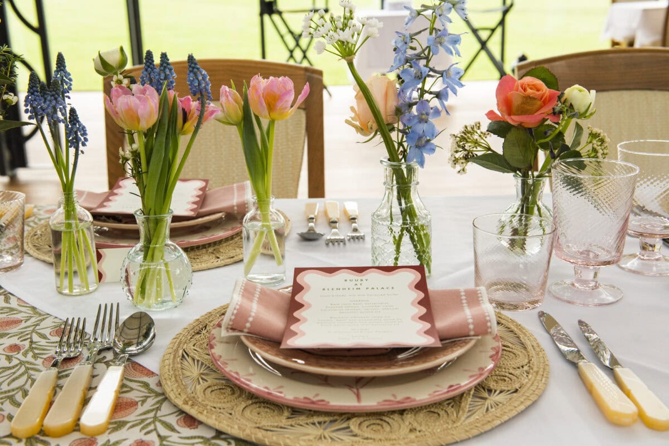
[request] Depth of the pink rimmed dinner plate at (351, 386) from the viewer (inches)?
[reply] Estimated at 35.5 inches.
[request] Depth of the point at (173, 318) from the viewer (inches)?
[reply] Estimated at 42.4 inches.
[request] Depth of the menu card at (360, 309) from the viewer (inches)?
[reply] Estimated at 39.2 inches.
[request] Depth of the pink glass goblet at (590, 224) from the viewer (inches)?
[reply] Estimated at 43.9 inches.
[request] Depth of the round woven charger at (194, 252) from the viewer (inches)?
[reply] Estimated at 49.5 inches.
[request] Depth of the flower arrangement at (156, 145) from the viewer (inches)?
[reply] Estimated at 41.1 inches.
[request] Camera distance of the folded napkin at (275, 305) (inches)?
[reply] 39.6 inches or so.
